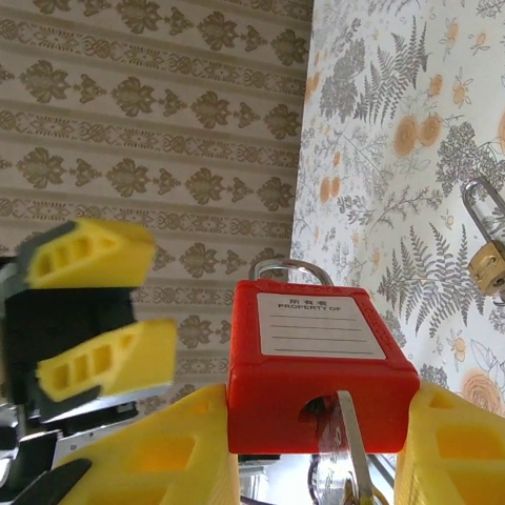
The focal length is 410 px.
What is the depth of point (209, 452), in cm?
6.5
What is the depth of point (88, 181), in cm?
71.2
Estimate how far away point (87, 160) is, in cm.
70.8
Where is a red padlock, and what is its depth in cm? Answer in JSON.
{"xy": [307, 342], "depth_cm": 9.0}
